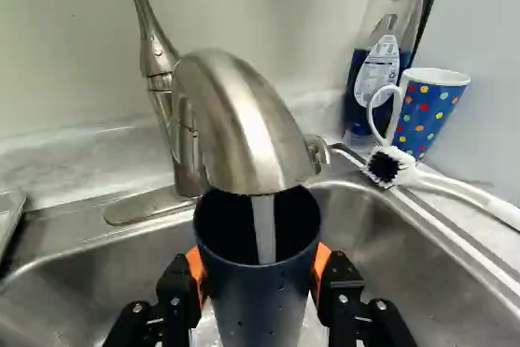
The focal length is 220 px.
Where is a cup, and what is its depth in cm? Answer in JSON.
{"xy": [429, 93], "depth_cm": 31.4}
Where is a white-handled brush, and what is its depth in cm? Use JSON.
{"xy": [390, 167], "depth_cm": 34.1}
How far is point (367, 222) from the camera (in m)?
0.380
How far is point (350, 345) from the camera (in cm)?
10.0
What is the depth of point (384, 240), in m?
0.363
